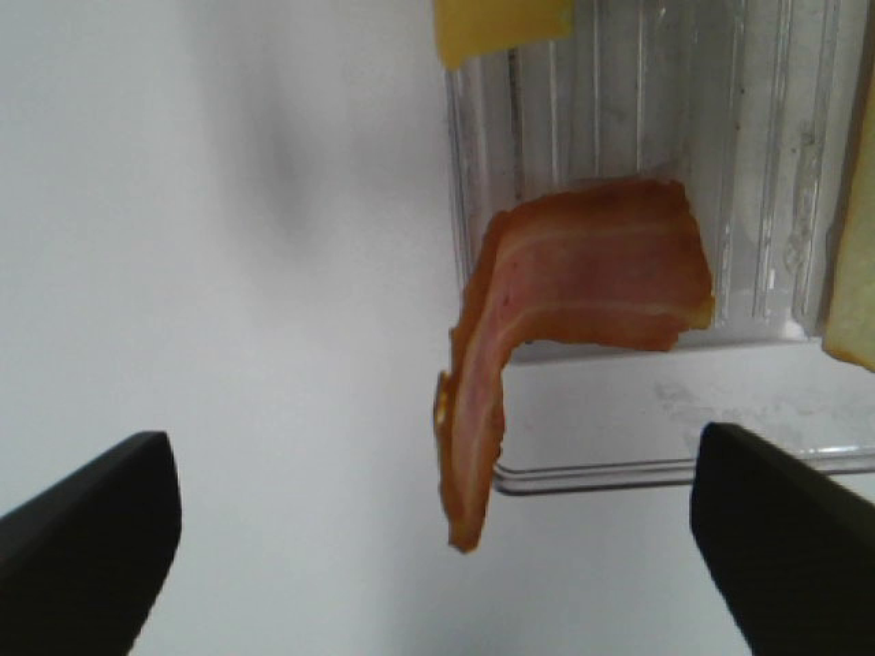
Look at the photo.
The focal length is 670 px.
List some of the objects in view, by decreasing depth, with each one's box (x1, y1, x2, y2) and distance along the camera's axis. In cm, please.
- bacon slice: [433, 180, 714, 552], 18.7 cm
- bread slice: [823, 79, 875, 372], 18.4 cm
- clear plastic tray: [447, 0, 875, 493], 17.5 cm

